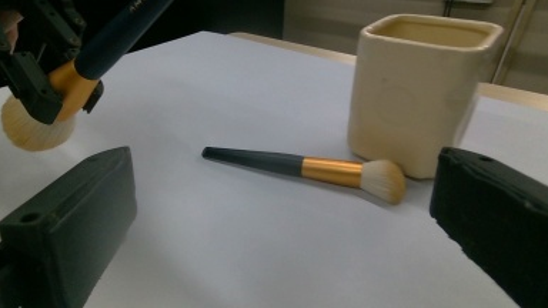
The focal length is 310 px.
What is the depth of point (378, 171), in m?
0.23
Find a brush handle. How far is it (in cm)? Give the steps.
Location: (112, 43)
Edge pixels: (125, 5), (147, 27)
Span in pixels = √((147 − 125)² + (27 − 5)²) = 31 px
Actual span ≈ 1.5 cm
Depth = focal length × actual span / span in pixels = 310 × 1.5 / 31 = 15.0 cm
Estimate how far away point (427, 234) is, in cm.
20.4
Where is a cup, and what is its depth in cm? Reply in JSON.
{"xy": [424, 54], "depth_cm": 19.7}
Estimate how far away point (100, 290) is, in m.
0.19
